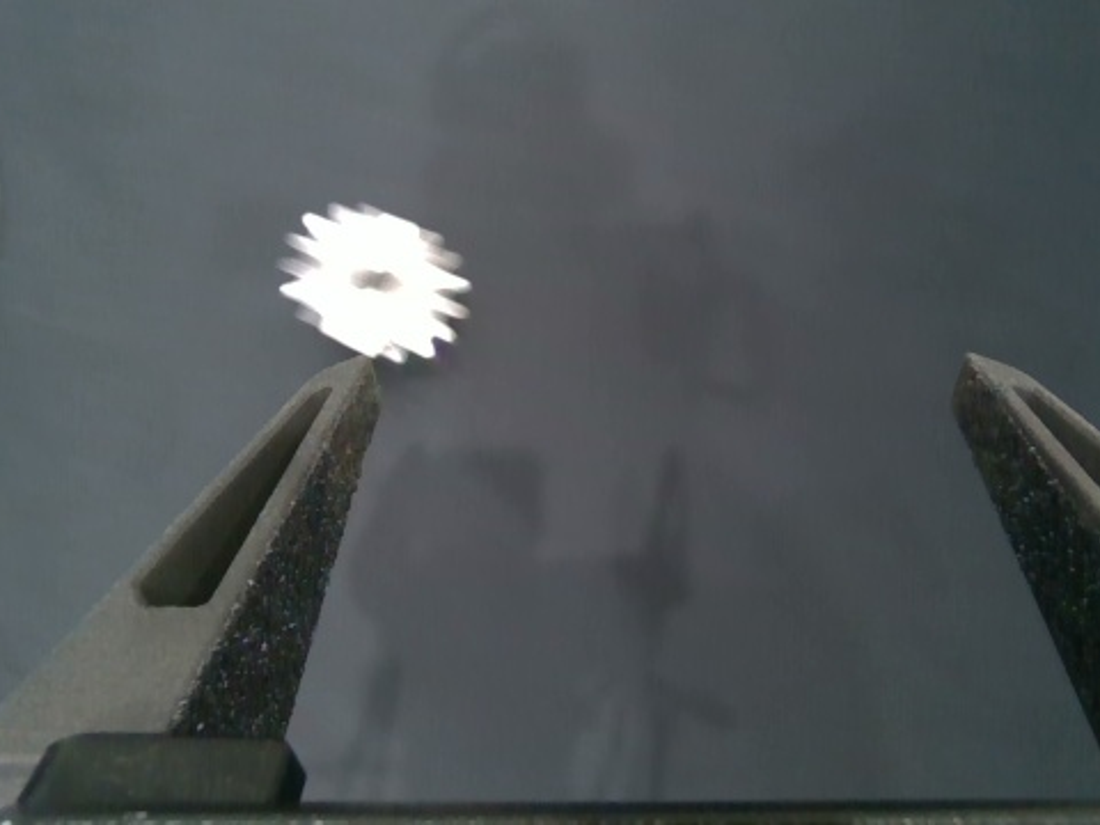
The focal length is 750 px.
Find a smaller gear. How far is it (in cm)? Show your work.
Pixel: (370, 266)
Edge pixels: (287, 239), (447, 318)
Span in the image = √((447 - 287)² + (318 - 239)²) = 178 px
True span ≈ 6.8 cm
Depth = focal length · true span / span in the image = 750 · 6.8 / 178 = 28.7 cm
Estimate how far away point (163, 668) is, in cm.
6.9
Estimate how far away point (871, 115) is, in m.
0.33
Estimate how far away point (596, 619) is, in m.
0.30
